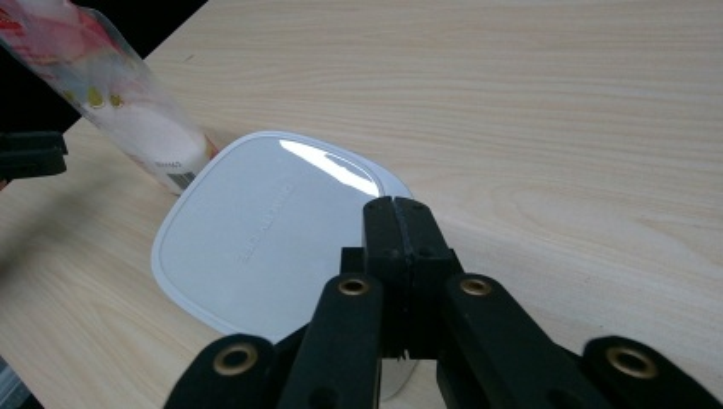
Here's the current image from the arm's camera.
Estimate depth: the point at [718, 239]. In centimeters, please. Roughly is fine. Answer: 19 centimeters.
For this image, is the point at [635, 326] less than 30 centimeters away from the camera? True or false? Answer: True.
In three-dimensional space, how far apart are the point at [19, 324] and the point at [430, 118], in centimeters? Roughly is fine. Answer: 39 centimeters.
